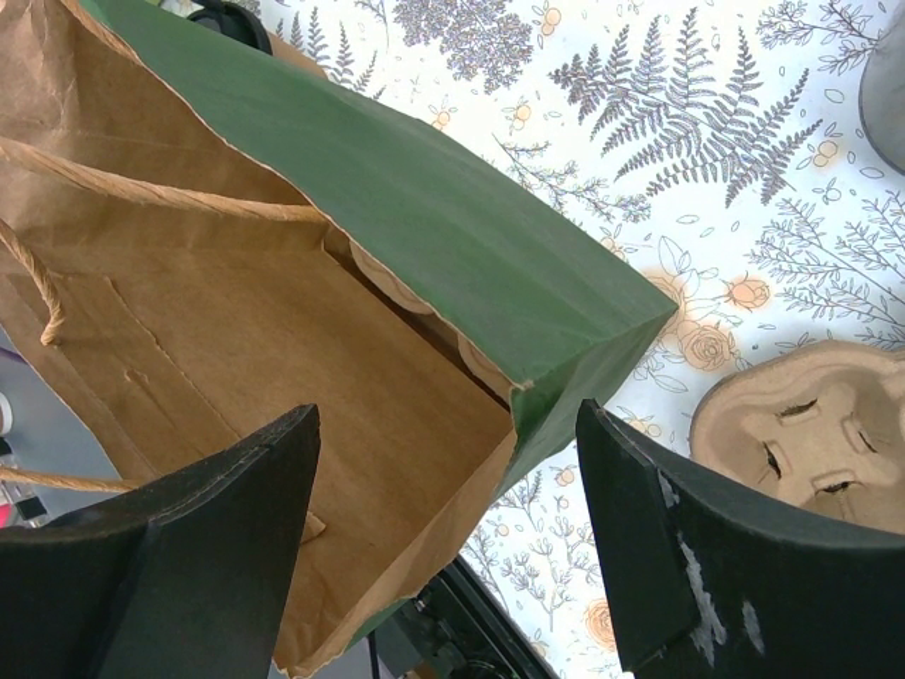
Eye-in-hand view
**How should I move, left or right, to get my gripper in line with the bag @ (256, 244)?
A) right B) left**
B

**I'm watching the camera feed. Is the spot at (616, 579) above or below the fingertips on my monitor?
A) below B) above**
A

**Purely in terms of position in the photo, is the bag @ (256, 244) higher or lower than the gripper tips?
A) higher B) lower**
A

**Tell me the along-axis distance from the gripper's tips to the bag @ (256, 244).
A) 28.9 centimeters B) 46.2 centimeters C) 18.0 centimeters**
C

